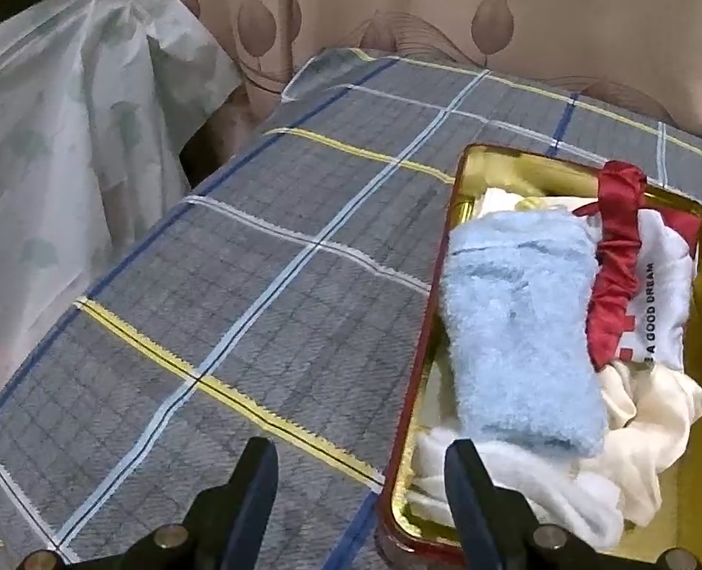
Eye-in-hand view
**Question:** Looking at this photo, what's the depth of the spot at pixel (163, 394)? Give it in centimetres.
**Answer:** About 20.9 centimetres.

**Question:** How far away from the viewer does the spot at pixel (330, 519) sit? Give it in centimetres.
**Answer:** I'd say 16.8 centimetres.

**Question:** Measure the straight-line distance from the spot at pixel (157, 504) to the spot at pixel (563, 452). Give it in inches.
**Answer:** About 6.6 inches.

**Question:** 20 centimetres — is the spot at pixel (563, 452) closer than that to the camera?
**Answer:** Yes

